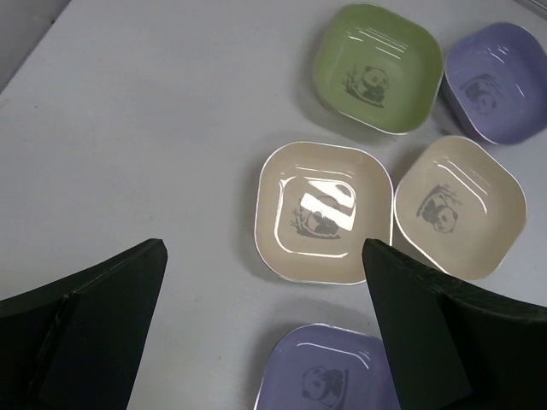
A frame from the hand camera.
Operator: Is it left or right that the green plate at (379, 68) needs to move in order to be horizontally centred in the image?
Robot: left
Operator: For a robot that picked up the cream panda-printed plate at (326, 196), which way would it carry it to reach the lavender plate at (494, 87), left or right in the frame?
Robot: right
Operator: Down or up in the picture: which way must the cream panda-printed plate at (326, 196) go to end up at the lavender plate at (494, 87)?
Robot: up
